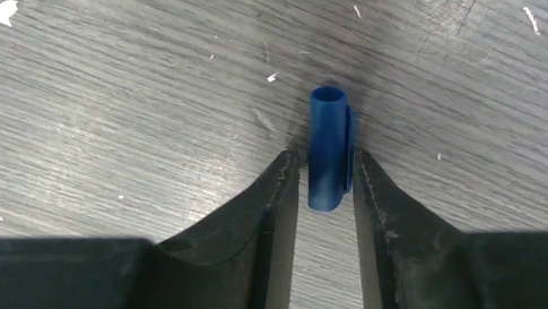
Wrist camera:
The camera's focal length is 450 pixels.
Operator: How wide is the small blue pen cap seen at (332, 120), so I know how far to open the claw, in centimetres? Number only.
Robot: 1.4
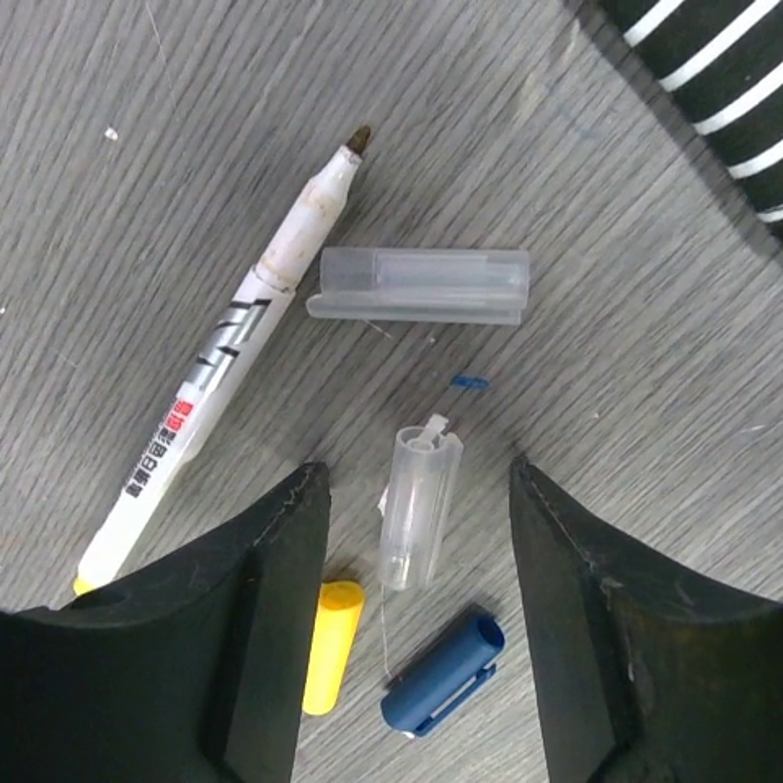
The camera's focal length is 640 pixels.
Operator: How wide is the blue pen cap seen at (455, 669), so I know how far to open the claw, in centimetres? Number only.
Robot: 1.5
